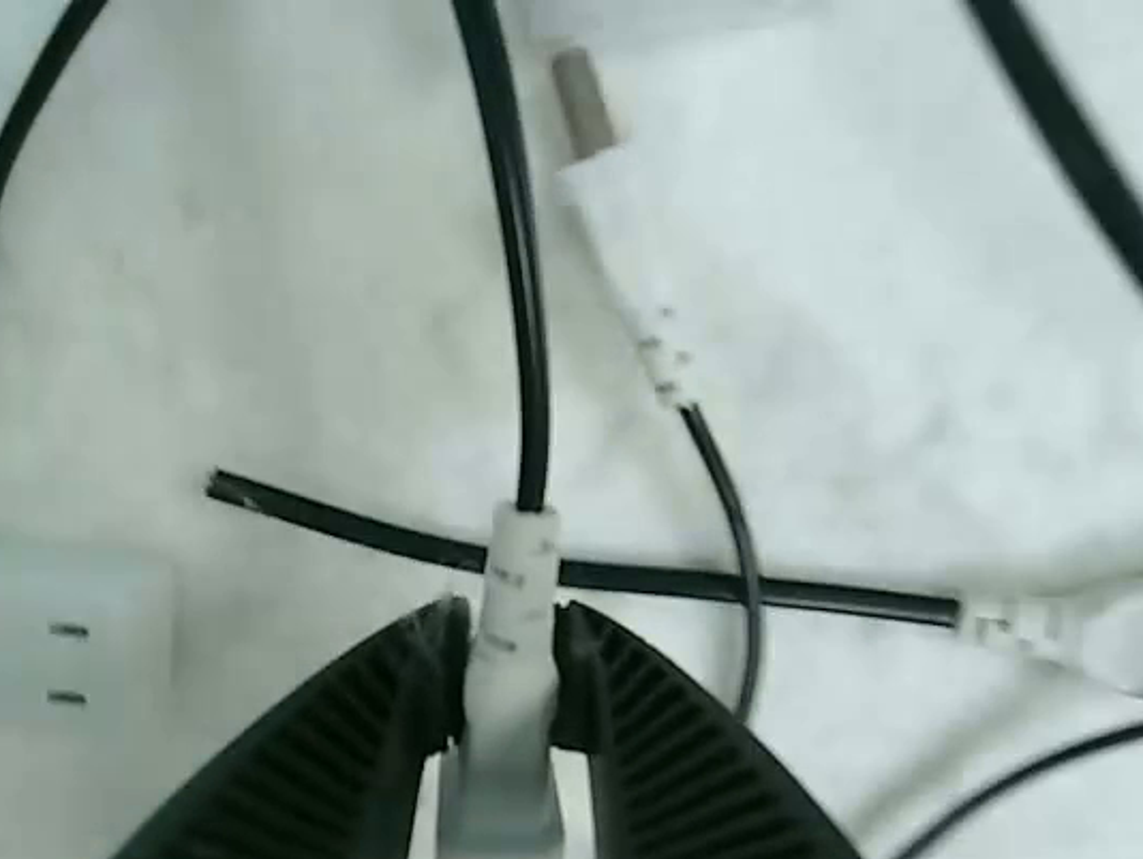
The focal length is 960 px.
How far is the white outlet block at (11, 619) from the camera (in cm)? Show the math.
Real size ≈ 2.9 cm
Edges: (8, 722), (14, 549)
Apparent size = √((14 - 8)² + (722 - 549)²) = 173 px
Distance = focal length × real size / apparent size = 960 × 2.9 / 173 = 16.1 cm
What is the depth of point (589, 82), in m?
0.142
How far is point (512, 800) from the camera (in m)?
0.126
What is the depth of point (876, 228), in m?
0.151
